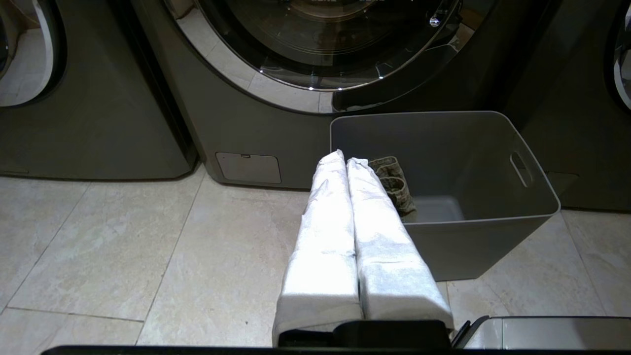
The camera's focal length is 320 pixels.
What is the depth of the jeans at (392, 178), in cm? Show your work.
Actual size ~ 13.8 cm
Endpoints: (380, 158), (413, 211)
Size in pixels = sqrt((413 - 380)**2 + (211 - 158)**2) = 62 px
Depth = focal length * actual size / size in pixels = 320 * 13.8 / 62 = 71.2 cm
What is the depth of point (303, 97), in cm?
61.3
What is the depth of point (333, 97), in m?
0.609
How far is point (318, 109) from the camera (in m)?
0.635
